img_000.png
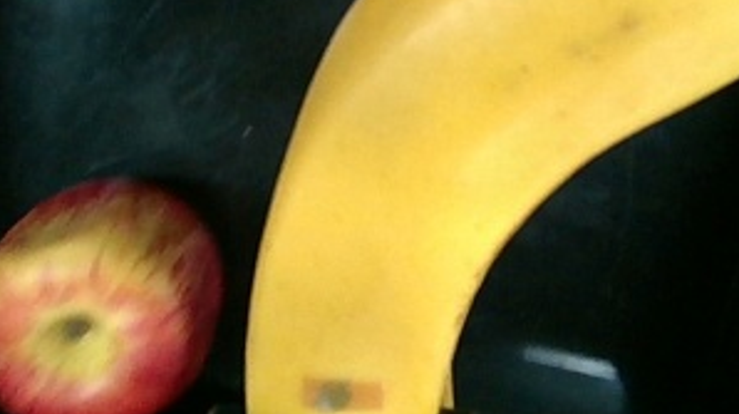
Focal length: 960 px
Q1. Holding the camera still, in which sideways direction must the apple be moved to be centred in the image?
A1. Right

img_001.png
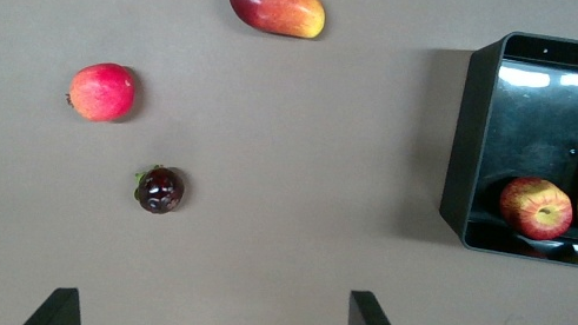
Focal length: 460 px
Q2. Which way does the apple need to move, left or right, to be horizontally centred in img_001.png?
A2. Left

